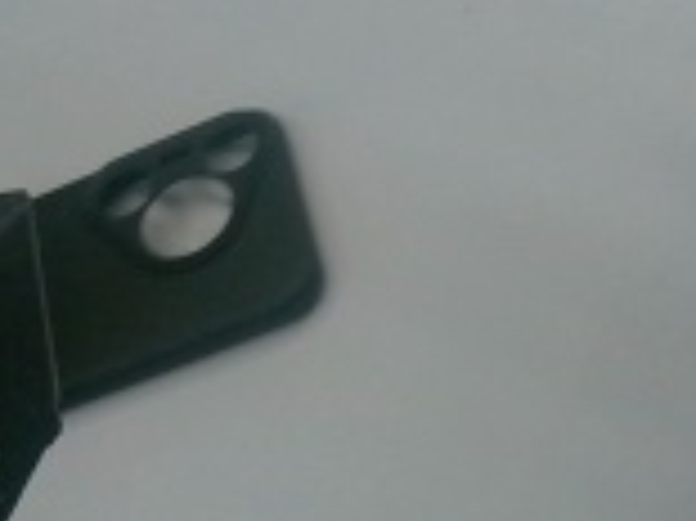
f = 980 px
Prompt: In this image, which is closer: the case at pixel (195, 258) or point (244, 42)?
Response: The case at pixel (195, 258)

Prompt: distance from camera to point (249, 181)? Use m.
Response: 0.291 metres

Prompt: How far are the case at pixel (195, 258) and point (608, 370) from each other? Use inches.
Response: 4.7 inches

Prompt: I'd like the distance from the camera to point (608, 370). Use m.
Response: 0.234 metres

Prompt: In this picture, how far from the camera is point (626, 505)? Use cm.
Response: 21.5 centimetres

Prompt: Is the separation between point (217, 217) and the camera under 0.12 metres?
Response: No

